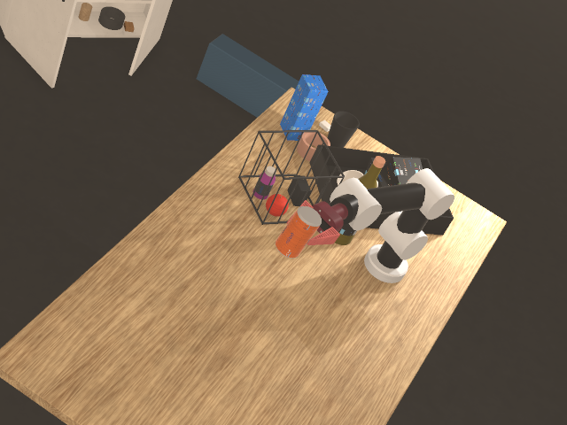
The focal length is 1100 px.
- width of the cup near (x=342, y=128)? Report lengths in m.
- 0.07 m
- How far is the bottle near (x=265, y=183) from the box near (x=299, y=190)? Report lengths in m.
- 0.11 m
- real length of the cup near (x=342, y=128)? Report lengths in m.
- 0.11 m
